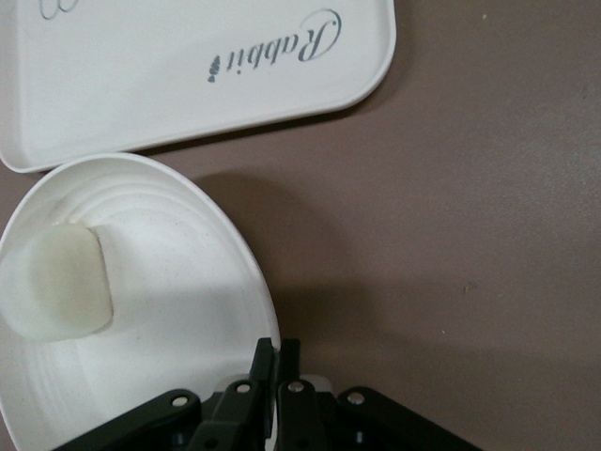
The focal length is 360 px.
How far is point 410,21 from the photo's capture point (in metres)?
0.188

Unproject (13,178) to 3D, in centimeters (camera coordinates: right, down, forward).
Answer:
(-23.2, -3.9, 28.8)

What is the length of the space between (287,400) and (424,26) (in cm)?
18.6

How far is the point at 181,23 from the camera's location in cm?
23.3

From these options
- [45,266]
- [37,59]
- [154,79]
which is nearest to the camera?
[45,266]

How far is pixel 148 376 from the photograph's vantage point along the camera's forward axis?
8.18 inches

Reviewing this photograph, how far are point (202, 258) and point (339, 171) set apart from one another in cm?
8.7

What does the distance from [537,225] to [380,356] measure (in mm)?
97

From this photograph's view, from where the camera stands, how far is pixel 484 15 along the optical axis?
17.6 centimetres

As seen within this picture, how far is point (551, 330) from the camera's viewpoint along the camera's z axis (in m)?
0.161

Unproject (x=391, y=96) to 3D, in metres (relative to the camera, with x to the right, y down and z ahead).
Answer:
(0.046, -0.068, 0.190)

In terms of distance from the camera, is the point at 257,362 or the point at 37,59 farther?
the point at 37,59

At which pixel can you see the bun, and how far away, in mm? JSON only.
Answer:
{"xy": [54, 282], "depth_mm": 189}

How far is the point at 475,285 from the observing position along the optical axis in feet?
0.566

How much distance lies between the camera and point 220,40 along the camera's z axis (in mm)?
222

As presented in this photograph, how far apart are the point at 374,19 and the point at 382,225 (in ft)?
0.359

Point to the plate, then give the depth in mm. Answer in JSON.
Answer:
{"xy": [177, 318], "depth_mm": 200}

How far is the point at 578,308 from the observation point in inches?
6.23

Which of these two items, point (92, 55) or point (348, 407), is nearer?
point (348, 407)
